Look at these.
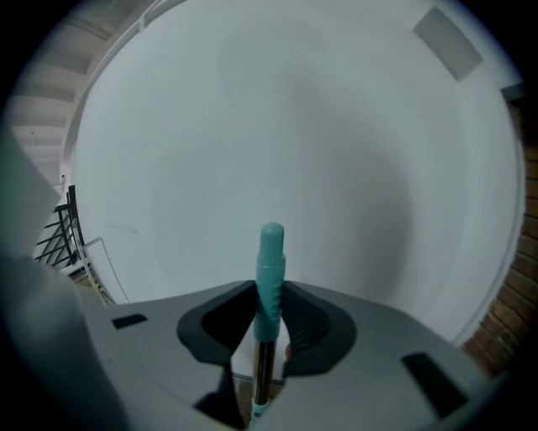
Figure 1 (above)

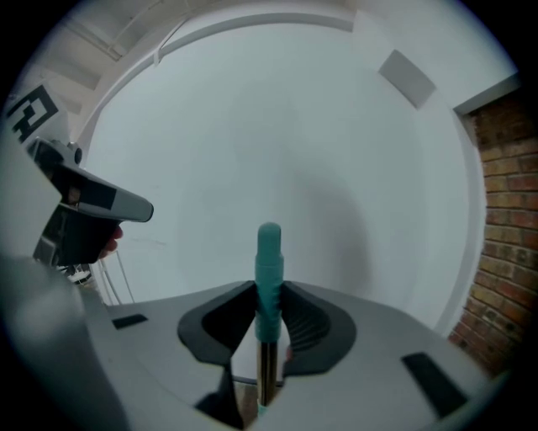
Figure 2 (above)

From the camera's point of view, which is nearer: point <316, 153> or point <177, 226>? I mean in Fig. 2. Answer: point <316, 153>
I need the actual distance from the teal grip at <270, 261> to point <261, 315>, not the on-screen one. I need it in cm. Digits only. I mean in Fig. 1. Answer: 5.4
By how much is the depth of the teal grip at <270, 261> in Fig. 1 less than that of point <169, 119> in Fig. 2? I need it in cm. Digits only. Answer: 24.0
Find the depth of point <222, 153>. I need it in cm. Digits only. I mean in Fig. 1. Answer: 18.4
